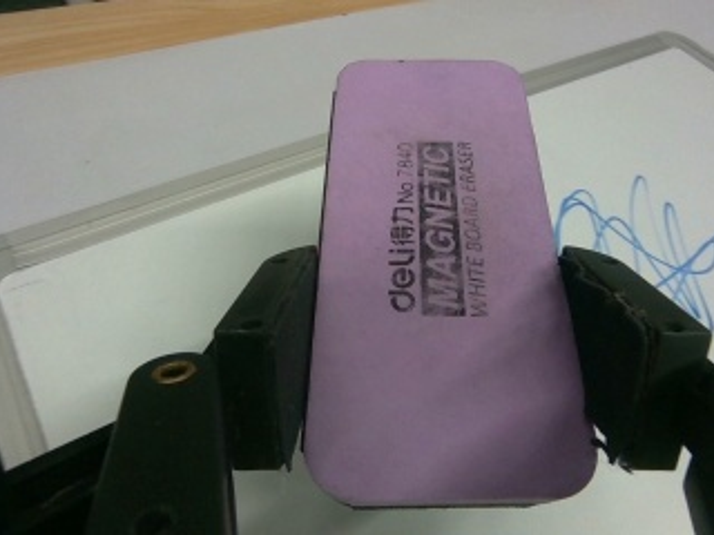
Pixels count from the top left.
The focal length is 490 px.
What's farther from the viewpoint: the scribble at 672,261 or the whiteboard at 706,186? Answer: It's the whiteboard.
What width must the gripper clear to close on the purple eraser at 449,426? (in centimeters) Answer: I'd put it at 4.4 cm.
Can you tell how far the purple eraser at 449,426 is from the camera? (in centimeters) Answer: Looks like 7.8 cm.
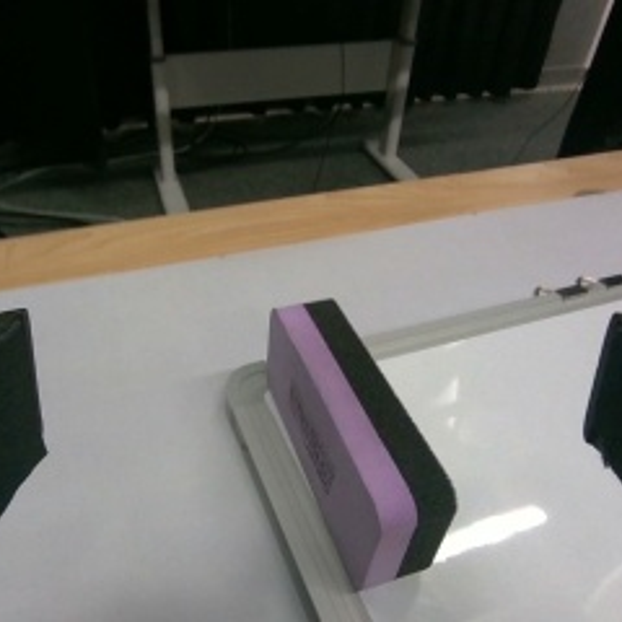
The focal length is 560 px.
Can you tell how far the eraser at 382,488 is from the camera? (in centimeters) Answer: Looks like 17.4 cm.
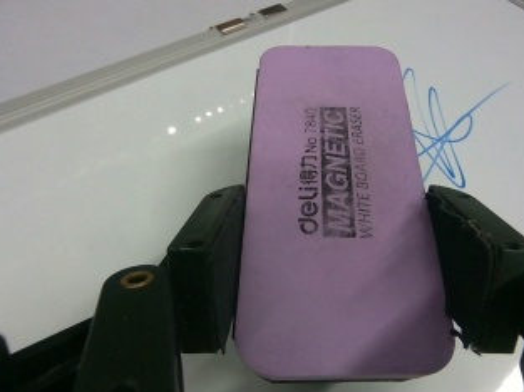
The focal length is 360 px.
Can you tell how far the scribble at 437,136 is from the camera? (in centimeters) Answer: Looks like 19.9 cm.
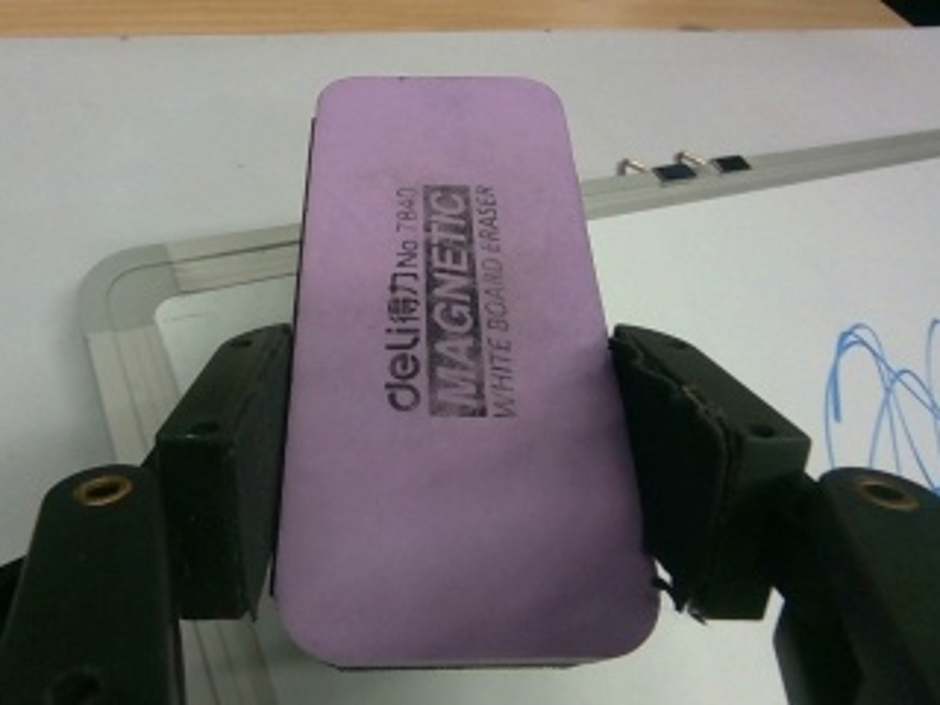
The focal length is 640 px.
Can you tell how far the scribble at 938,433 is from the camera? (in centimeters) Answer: Looks like 20.9 cm.
